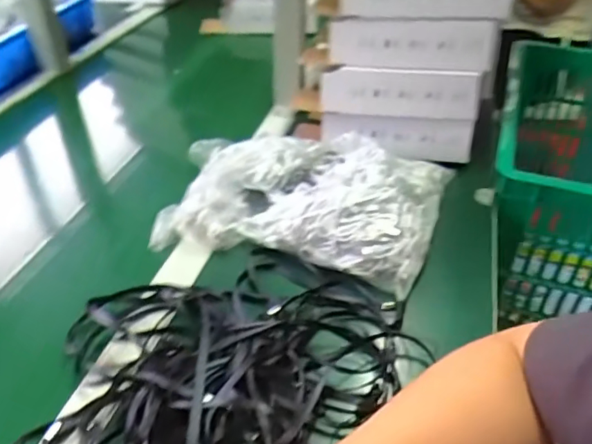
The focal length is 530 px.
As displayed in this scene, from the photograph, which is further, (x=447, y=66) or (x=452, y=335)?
(x=452, y=335)

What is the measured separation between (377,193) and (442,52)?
0.706ft

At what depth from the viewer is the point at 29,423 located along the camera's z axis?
1210 millimetres

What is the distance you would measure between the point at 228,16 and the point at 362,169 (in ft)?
2.187

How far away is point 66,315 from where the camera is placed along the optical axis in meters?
1.202

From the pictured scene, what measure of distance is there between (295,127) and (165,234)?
1.018 feet

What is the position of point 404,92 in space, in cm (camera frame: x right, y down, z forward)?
(13.7, -16.5, 66.7)

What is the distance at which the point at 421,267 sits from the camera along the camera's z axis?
0.530m

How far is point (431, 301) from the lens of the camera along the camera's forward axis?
102.9 centimetres

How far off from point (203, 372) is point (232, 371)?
0.024m

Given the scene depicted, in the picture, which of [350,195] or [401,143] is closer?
[350,195]

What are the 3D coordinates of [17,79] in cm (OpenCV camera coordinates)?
(-47.9, -24.6, 90.4)

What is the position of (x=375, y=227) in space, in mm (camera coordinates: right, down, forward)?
(80, 6, 528)

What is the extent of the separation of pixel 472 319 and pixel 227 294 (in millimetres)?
665

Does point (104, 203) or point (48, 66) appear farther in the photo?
point (104, 203)

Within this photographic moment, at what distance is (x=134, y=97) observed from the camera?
1.390 meters

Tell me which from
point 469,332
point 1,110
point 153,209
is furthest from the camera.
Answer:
point 153,209

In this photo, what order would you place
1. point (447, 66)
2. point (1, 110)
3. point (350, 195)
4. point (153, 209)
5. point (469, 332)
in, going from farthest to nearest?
point (153, 209)
point (469, 332)
point (1, 110)
point (447, 66)
point (350, 195)

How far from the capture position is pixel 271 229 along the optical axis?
0.565 m

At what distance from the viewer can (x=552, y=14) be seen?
1271 mm

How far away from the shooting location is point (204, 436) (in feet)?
1.267

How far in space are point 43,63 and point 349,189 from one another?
66.6 cm

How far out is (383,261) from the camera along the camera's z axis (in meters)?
0.523
